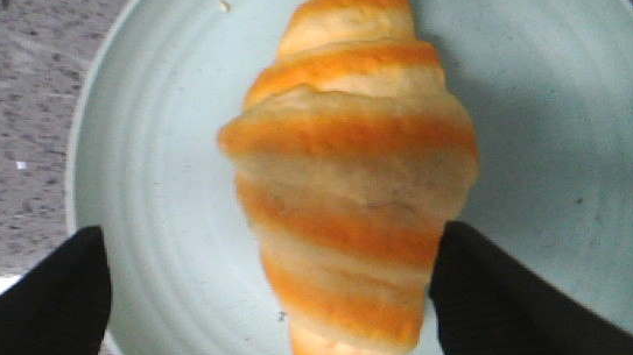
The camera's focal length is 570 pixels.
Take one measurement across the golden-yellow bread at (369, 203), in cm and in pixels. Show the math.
Real size ≈ 11.5 cm
Edge pixels: (300, 4), (417, 338)
Size in the image = √((417 − 300)² + (338 − 4)²) = 354 px
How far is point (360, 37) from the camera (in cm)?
18.3
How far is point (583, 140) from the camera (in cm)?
20.3
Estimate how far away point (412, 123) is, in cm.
17.2
